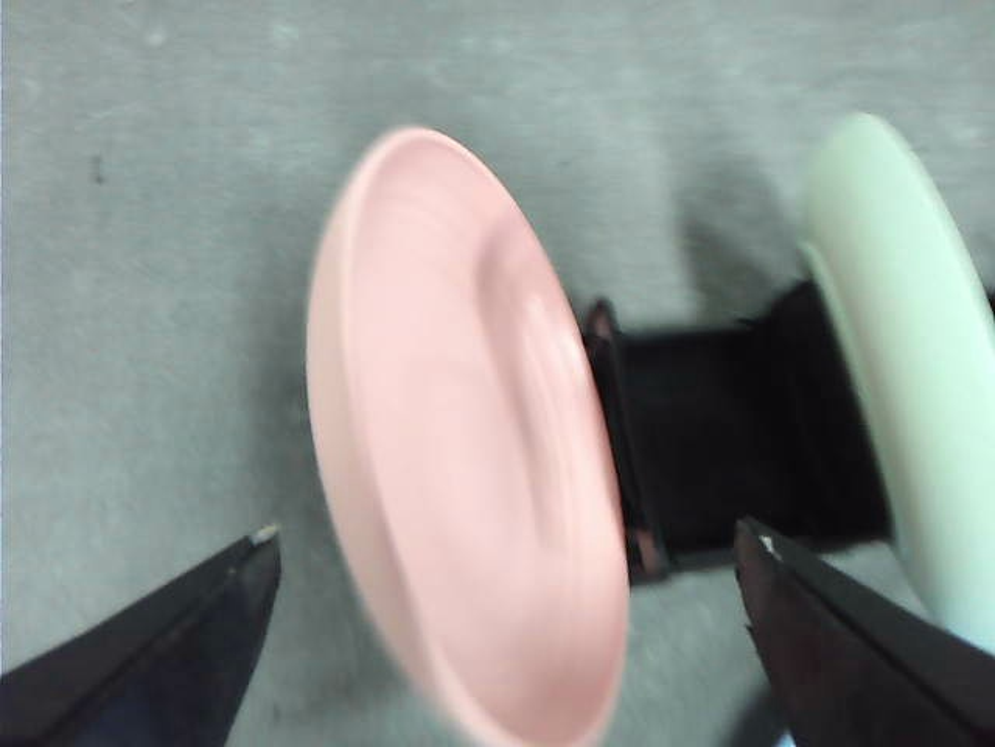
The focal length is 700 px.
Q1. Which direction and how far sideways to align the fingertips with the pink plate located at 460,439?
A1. 1.9 centimetres to the left

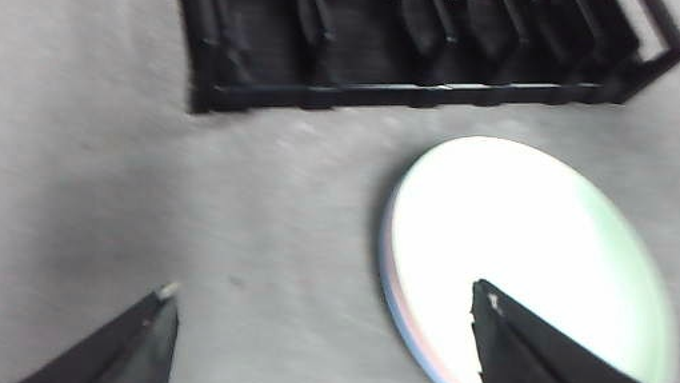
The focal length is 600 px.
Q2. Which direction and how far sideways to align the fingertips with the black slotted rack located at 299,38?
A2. 2.1 centimetres to the left

